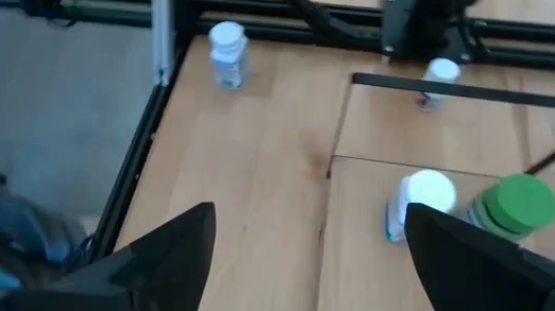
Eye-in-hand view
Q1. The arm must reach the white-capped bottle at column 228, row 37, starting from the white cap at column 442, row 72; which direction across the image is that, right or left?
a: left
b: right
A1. a: left

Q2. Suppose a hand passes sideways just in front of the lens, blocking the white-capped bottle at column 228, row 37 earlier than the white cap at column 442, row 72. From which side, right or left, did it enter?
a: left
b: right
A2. a: left

